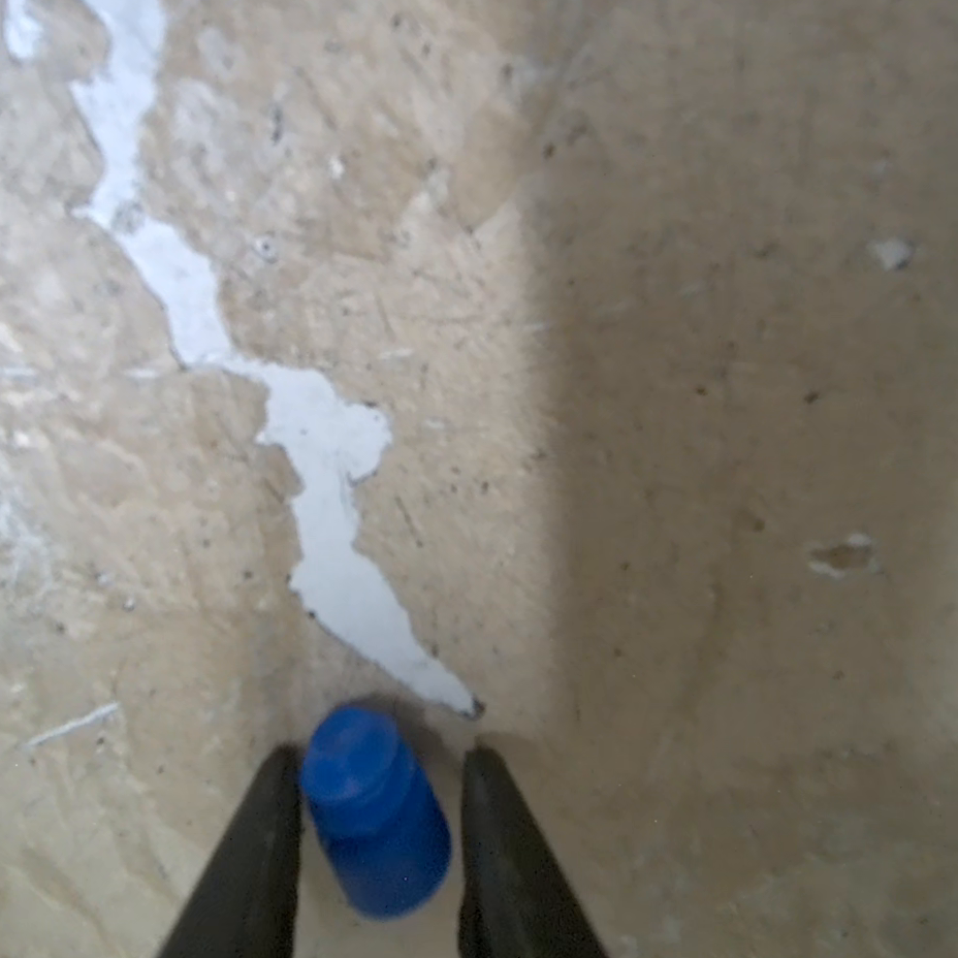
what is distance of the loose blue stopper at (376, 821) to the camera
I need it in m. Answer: 0.083 meters.
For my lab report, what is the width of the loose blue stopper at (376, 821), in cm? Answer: 1.5 centimeters.
